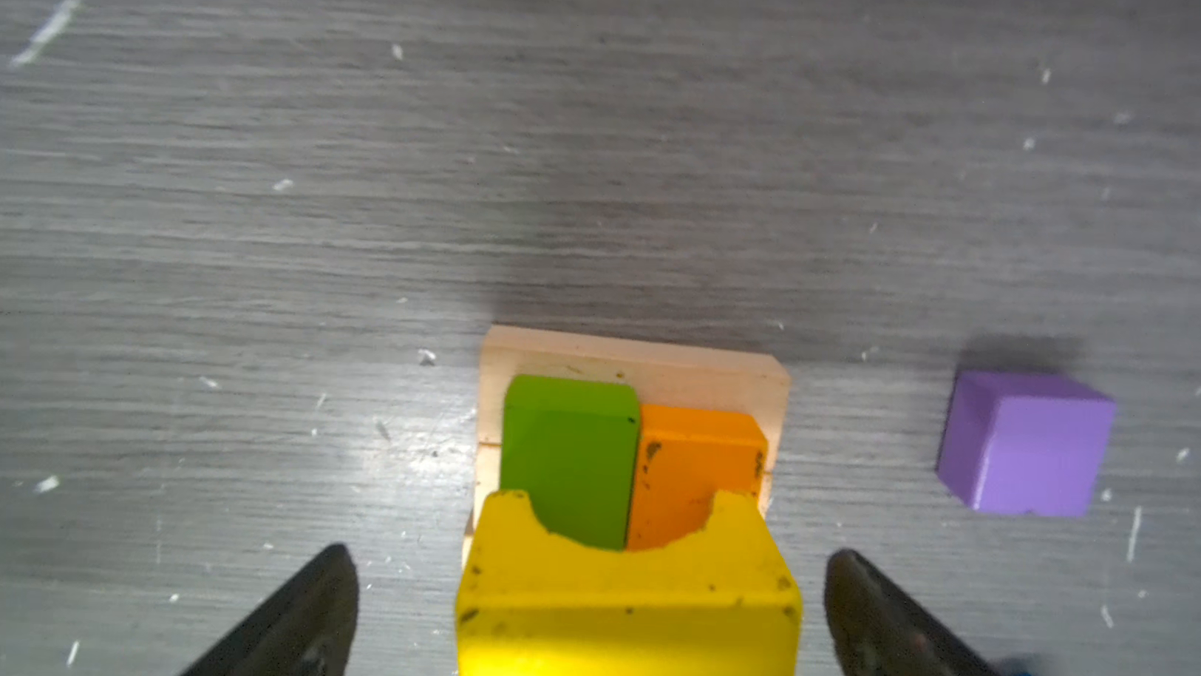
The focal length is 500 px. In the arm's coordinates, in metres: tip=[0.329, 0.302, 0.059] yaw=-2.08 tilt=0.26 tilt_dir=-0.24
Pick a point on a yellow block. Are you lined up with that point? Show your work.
Yellow block: at (599, 638)
Spot straight below the gripper: (585, 574)
Gap right in the image ≈ 0.004 m
Gap up in the image ≈ 0.000 m
Image right, in the arm's axes = (cos(yaw), sin(yaw)) = (cos(-2.08), sin(-2.08)) = (-0.487, -0.873)
Image up, in the arm's axes = (-sin(yaw), cos(yaw)) = (0.873, -0.487)
Move = gap right × image right + gap up × image up = 0.004 × (-0.487, -0.873) + 0.000 × (0.873, -0.487) = (-0.002, -0.003) m
Target = tip + move = (0.329, 0.302) + (-0.002, -0.003) = (0.327, 0.299) m
Distance to move = √((-0.002)² + (-0.003)²) = 0.004 m
Lined up (within 0.02 m)? 0.004 < 0.02, so yes
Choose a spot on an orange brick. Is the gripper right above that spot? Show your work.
Orange brick: at (702, 456)
Spot straight below the gripper: (585, 574)
Gap right in the image ≈ 0.024 m
Gap up in the image ≈ 0.014 m
Image right, in the arm's axes = (cos(yaw), sin(yaw)) = (cos(-2.08), sin(-2.08)) = (-0.487, -0.873)
Image up, in the arm's axes = (-sin(yaw), cos(yaw)) = (0.873, -0.487)
Move = gap right × image right + gap up × image up = 0.024 × (-0.487, -0.873) + 0.014 × (0.873, -0.487) = (0.001, -0.028) m
Target = tip + move = (0.329, 0.302) + (0.001, -0.028) = (0.330, 0.274) m
Distance to move = √(0.001² + (-0.028)²) = 0.028 m
Lined up (within 0.02 m)? 0.028 ≥ 0.02, so no
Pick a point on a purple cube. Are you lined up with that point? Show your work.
Purple cube: at (1027, 425)
Spot straight below the gripper: (585, 574)
Gap right in the image ≈ 0.106 m
Gap up in the image ≈ 0.013 m
Image right, in the arm's axes = (cos(yaw), sin(yaw)) = (cos(-2.08), sin(-2.08)) = (-0.487, -0.873)
Image up, in the arm's axes = (-sin(yaw), cos(yaw)) = (0.873, -0.487)
Move = gap right × image right + gap up × image up = 0.106 × (-0.487, -0.873) + 0.013 × (0.873, -0.487) = (-0.040, -0.099) m
Target = tip + move = (0.329, 0.302) + (-0.040, -0.099) = (0.289, 0.203) m
Distance to move = √((-0.040)² + (-0.099)²) = 0.107 m
Lined up (within 0.02 m)? 0.107 ≥ 0.02, so no
